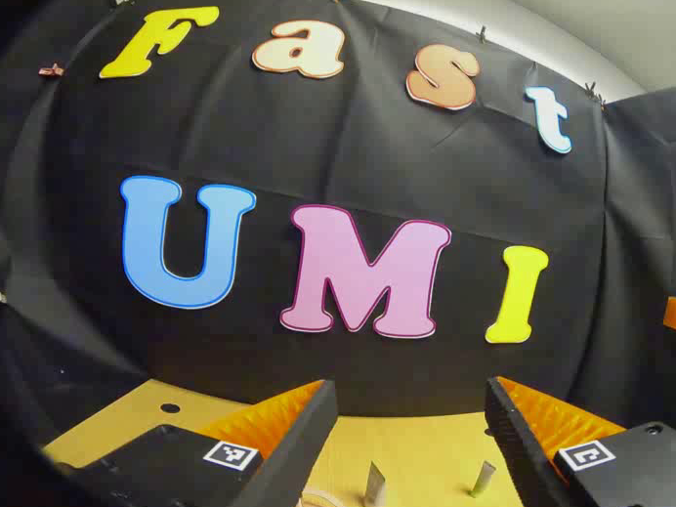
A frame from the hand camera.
the spot at (381, 165) distance from lens (inches): 26.5
line length the spot at (270, 251) to the spot at (418, 62) (inches): 26.5
camera depth of the spot at (287, 93) (inches): 25.7
point-to-point distance the spot at (337, 84)–the spot at (291, 293) (inches): 21.9
the spot at (504, 183) depth estimate (inches): 27.6
